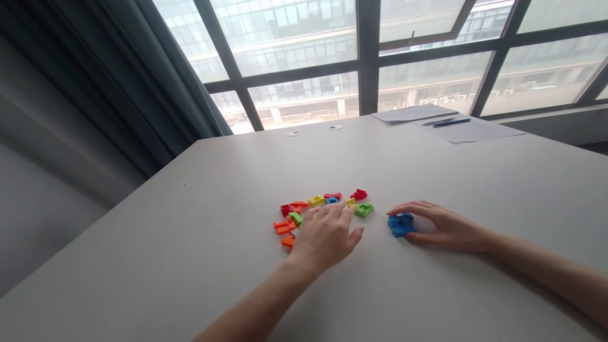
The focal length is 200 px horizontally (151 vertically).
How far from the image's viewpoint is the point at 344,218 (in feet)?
0.996

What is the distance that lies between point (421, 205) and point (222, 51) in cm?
140.7

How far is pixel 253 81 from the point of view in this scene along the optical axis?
1.234 metres

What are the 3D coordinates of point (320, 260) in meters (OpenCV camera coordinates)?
(0.023, 0.156, 0.250)

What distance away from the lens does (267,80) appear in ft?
4.188

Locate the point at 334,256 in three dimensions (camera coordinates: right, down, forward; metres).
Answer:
(0.043, 0.158, 0.261)

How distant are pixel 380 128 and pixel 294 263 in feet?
2.453

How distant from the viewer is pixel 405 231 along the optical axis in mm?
306

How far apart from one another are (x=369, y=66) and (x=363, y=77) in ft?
0.242

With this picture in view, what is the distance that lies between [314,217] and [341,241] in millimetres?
63

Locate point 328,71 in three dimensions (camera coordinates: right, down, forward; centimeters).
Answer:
(15.6, -81.4, 127.7)

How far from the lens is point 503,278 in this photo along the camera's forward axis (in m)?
0.226

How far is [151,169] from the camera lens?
1.378m

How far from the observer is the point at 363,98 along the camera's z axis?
1316 millimetres

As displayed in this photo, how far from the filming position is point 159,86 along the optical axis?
3.621ft

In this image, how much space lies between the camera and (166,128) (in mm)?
1239
